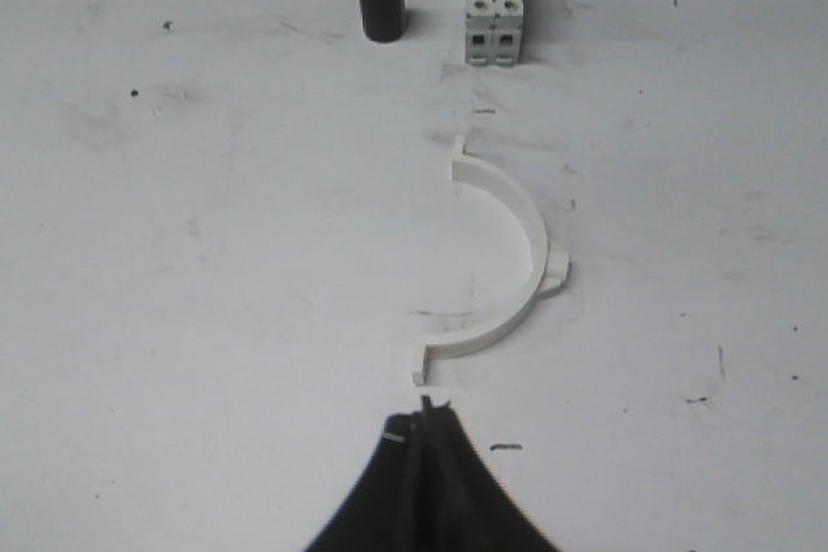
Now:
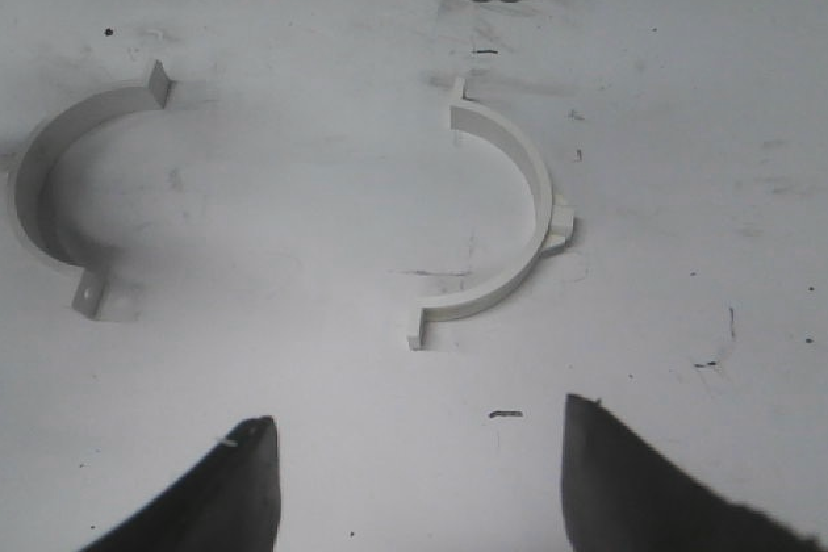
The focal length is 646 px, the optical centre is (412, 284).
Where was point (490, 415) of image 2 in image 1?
[491, 448]
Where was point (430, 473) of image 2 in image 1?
hidden
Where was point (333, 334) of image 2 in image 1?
[340, 371]
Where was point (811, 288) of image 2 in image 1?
[795, 328]
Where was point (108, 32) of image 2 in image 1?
[134, 93]
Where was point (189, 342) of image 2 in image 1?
[203, 378]
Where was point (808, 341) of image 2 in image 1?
[794, 378]
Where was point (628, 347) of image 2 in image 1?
[623, 384]
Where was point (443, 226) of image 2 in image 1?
[445, 270]
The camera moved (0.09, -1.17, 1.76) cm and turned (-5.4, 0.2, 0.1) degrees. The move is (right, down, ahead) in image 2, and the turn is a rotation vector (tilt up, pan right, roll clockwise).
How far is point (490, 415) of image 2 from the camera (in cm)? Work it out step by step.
Same point in image 1: (491, 448)
Lens distortion: small
Corrected for the turn = (491, 448) rotated by (5.4, -0.2, -0.1) degrees = (487, 384)
Parallax in y = 384 − 415 = -31 px
Pixels from centre = 384 − 284 = 100 px
Depth = (focal length × move down − pixels from centre × move ahead) ÷ parallax = (646 × (-1.17) − 100 × 1.76) ÷ (-31) = (-755.82 − 176) ÷ (-31) = -931.82 ÷ (-31) = 30.1 cm
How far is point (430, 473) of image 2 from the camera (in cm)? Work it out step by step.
Same point in image 1: hidden, so can't triangulate
Depth by eye ≈ 29.6 cm
